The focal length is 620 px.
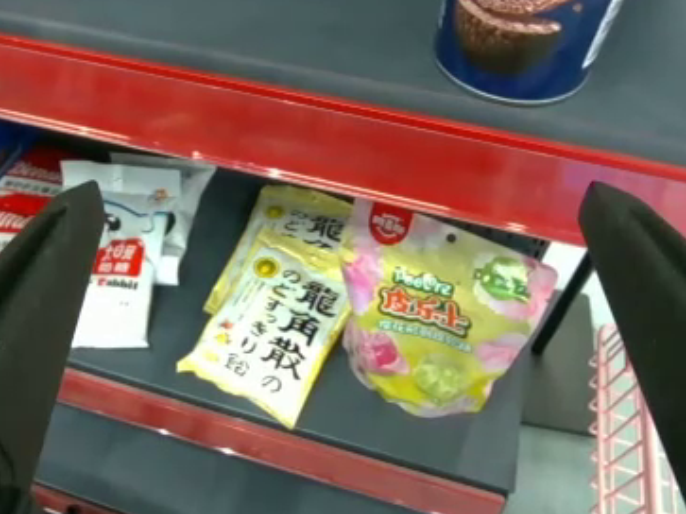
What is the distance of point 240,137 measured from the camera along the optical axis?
274mm

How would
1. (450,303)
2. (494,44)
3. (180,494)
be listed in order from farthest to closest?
1. (180,494)
2. (450,303)
3. (494,44)

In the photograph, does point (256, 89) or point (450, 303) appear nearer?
point (256, 89)

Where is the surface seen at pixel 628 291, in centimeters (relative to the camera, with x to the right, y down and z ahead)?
(4.9, 0.6, 11.0)

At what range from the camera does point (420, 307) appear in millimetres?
546

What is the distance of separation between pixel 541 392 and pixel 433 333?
2.295 feet

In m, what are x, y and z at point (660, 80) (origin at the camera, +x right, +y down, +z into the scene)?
(0.140, -0.079, 0.281)

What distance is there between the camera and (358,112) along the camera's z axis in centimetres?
26.1

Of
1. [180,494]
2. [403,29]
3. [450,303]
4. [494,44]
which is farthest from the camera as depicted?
[180,494]

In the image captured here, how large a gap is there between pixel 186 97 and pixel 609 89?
0.19 meters

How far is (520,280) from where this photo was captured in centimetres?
51.5

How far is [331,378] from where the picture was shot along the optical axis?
2.164 feet

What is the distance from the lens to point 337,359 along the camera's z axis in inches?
26.49

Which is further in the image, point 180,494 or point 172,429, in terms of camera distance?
point 180,494

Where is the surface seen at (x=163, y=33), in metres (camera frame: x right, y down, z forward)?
(-0.082, -0.103, 0.272)

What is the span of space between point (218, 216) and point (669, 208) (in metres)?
0.58

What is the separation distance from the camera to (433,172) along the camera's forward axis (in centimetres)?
27.0

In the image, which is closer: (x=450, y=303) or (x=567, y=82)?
(x=567, y=82)

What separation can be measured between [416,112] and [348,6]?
7.7cm

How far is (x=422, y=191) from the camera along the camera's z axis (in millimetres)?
275

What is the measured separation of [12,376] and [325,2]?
0.864 feet

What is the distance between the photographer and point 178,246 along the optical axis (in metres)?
0.70

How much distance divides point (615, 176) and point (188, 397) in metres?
0.48
